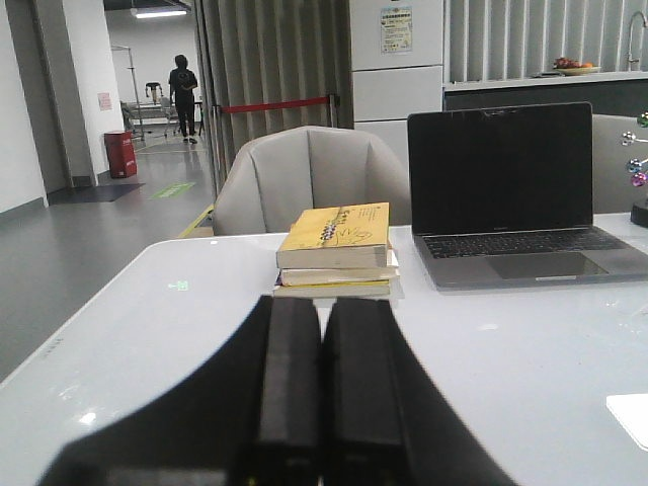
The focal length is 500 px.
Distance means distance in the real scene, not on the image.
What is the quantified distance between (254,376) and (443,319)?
0.521m

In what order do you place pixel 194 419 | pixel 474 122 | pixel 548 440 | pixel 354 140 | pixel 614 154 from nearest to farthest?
1. pixel 194 419
2. pixel 548 440
3. pixel 474 122
4. pixel 614 154
5. pixel 354 140

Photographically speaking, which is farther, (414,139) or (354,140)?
(354,140)

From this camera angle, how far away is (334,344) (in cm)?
9.6

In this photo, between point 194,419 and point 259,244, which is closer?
point 194,419

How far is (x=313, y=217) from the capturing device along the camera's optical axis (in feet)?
2.626

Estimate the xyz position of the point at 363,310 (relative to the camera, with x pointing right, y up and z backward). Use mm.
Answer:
(9, -20, -110)

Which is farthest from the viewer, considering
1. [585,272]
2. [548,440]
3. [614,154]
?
[614,154]

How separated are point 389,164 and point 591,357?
780mm

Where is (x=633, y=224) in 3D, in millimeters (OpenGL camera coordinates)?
(530, -7, -860)

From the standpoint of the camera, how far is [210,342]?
56.2 centimetres

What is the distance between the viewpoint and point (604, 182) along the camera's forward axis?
3.560ft

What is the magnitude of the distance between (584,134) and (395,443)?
875mm

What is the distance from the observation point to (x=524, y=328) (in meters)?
0.543

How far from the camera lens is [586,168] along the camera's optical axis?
82.8cm

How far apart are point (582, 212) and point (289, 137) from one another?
676 mm

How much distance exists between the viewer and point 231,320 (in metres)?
0.615

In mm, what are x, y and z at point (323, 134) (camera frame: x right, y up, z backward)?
(-3, 218, -1253)

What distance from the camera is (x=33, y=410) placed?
46.3 cm

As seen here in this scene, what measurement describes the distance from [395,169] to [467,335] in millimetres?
707

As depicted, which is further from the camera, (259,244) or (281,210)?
(281,210)

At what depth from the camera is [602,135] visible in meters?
1.099

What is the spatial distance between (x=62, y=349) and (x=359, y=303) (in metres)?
0.569
